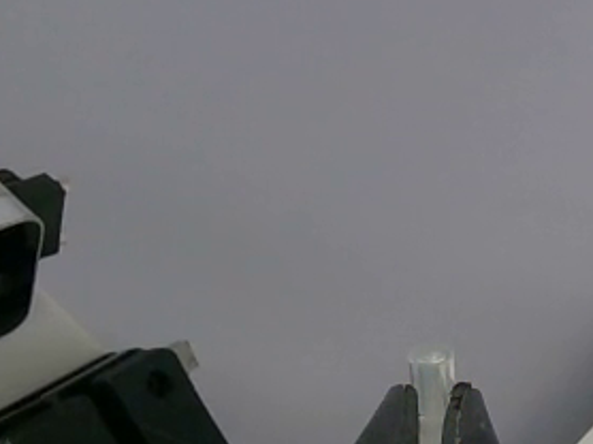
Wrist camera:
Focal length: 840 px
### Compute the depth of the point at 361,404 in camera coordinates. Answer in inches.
That's 25.8 in.

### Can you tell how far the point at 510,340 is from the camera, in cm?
The point at 510,340 sits about 65.2 cm away.

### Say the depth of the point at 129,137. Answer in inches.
23.7 in from the camera.

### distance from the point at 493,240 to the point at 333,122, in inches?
It's about 5.9 in.

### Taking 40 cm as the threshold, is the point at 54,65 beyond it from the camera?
yes

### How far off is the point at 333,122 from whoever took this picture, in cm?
Estimated at 61.3 cm.

